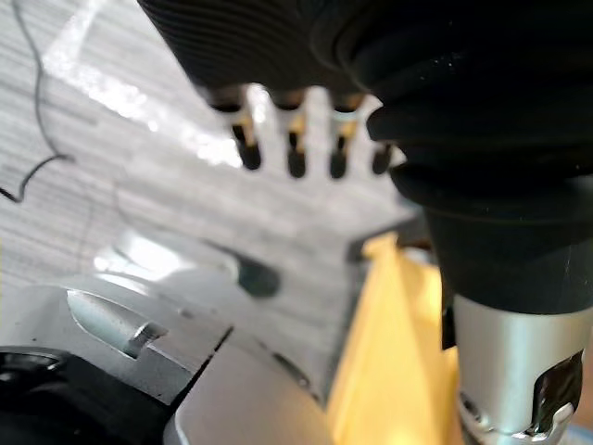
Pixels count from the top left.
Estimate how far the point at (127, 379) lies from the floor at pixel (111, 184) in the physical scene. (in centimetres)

Roughly 56 cm.

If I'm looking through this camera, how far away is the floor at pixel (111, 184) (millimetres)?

Roughly 516 mm.

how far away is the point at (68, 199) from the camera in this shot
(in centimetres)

Roughly 49 cm.

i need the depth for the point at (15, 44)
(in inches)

Roughly 20 in.

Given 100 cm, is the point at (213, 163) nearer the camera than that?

Yes.

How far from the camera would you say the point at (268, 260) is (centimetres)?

Roughly 56 cm.

